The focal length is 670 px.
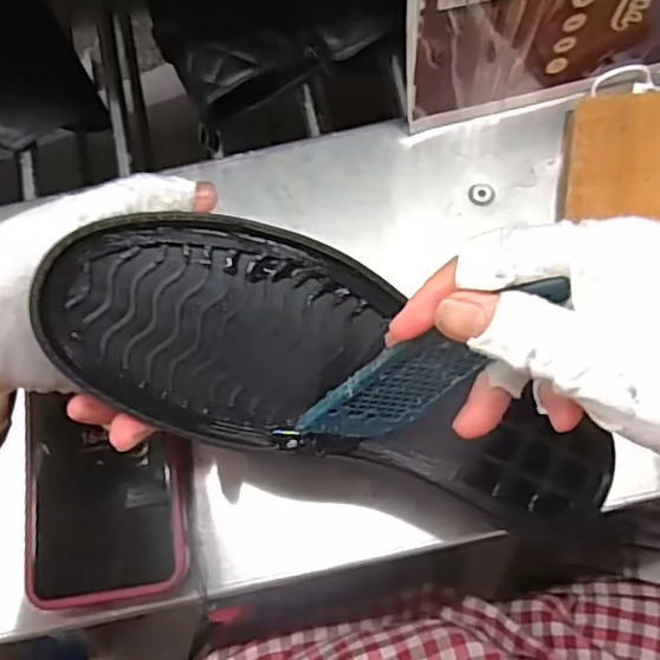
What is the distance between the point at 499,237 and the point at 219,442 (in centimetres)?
13.9

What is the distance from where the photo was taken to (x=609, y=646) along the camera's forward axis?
0.45 metres

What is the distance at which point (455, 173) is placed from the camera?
1.282 ft

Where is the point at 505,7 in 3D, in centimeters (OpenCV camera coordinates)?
(8.3, -15.2, 31.6)

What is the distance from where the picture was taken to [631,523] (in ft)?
1.65

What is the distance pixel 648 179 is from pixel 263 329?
0.23 metres

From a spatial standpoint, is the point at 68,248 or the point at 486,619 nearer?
the point at 68,248

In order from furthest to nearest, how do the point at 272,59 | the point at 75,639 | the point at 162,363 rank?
1. the point at 75,639
2. the point at 272,59
3. the point at 162,363

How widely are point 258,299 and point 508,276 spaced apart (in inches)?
4.15

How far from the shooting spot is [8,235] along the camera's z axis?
9.80 inches

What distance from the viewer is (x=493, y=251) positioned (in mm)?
205

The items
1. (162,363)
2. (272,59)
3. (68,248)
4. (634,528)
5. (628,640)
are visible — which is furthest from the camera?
(634,528)

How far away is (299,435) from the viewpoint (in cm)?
27.3

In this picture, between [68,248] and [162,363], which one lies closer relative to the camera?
[68,248]

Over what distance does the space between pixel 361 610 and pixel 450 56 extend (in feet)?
1.17

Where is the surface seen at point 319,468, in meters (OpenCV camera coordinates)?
(-0.005, 0.071, 0.343)

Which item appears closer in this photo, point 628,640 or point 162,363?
point 162,363

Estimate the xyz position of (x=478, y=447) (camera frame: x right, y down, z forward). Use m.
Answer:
(0.064, 0.051, 0.291)

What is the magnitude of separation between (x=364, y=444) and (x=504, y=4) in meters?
0.21

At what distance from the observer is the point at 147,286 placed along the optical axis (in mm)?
254

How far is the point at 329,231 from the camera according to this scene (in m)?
0.38

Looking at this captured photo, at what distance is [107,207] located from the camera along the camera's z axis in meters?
0.25

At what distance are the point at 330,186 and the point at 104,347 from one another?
7.41 inches
